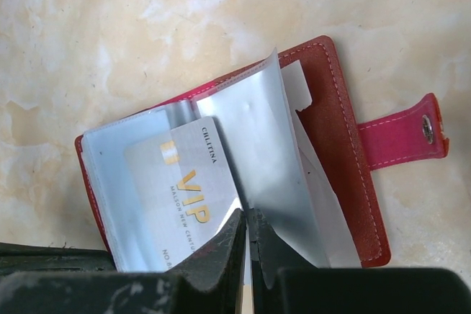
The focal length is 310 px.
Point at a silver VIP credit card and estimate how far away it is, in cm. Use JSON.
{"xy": [176, 162], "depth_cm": 15.5}
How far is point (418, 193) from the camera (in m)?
0.134
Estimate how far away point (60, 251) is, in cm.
17.5
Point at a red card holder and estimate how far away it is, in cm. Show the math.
Position in the image: (340, 137)
Edge pixels: (321, 163), (439, 113)
Size in the image = sqrt((439 - 321)^2 + (163 - 113)^2) = 128 px
Physical size: about 5.2 cm
Distance from the camera = focal length * physical size / size in the image = 310 * 5.2 / 128 = 12.6 cm
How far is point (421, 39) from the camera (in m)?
0.127
